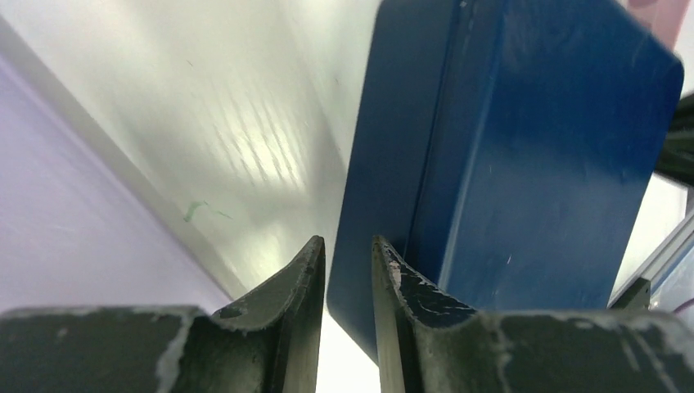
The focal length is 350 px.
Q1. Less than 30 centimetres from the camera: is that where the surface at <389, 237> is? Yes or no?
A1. Yes.

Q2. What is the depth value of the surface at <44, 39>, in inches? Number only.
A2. 4

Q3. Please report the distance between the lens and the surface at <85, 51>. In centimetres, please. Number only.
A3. 12

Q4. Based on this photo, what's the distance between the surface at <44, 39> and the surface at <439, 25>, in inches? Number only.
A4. 5

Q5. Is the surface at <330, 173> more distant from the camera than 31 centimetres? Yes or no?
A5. No.

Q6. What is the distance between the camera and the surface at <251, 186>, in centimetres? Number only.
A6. 15

